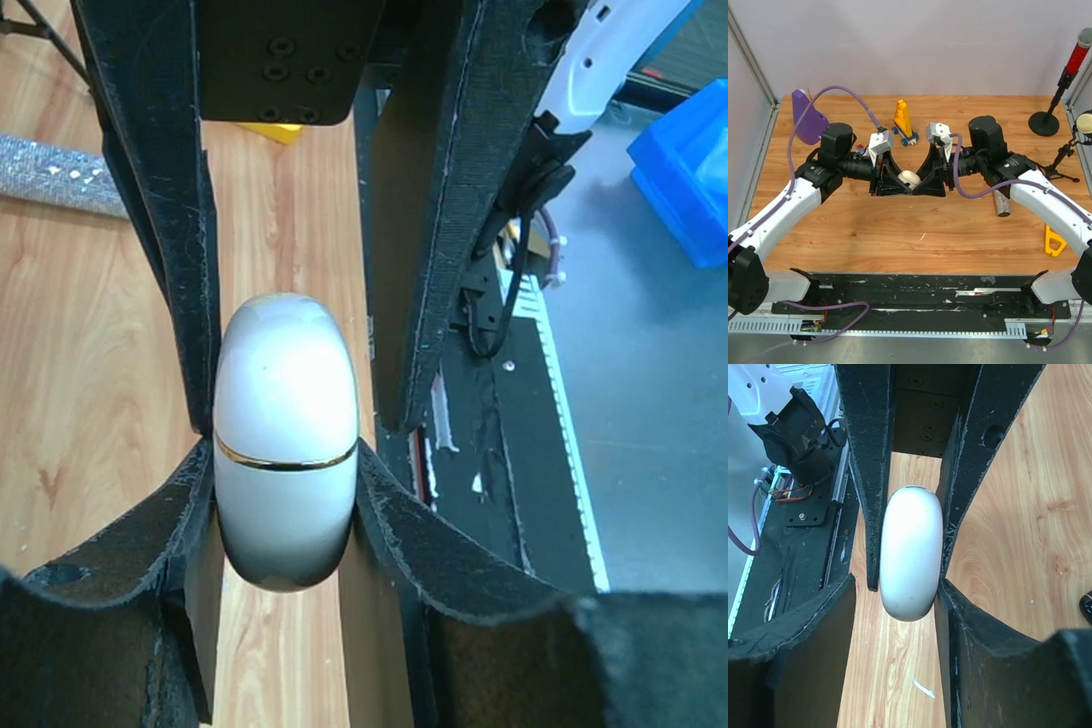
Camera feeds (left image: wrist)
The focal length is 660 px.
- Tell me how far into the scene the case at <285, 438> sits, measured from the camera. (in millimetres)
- 98 mm.
